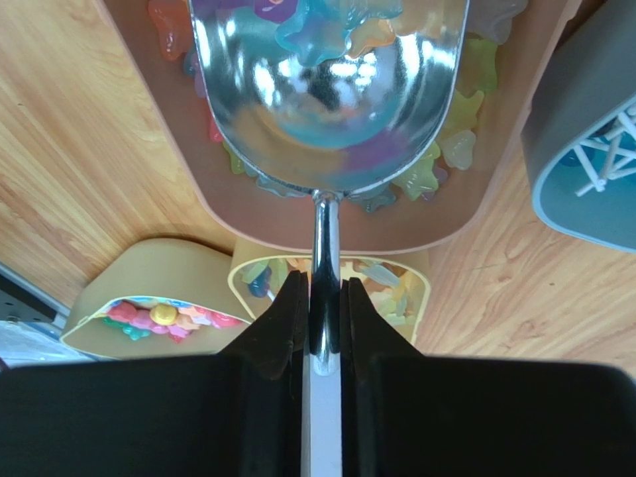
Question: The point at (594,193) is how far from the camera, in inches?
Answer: Close to 6.5 in.

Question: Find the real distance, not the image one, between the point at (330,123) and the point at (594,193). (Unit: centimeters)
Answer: approx 11.5 cm

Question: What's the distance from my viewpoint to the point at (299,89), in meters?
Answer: 0.118 m.

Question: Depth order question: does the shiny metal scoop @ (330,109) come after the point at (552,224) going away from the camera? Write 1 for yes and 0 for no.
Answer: 0

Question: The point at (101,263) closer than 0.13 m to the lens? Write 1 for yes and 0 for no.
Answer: 0

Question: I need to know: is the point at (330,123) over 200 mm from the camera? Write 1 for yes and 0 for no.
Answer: 0

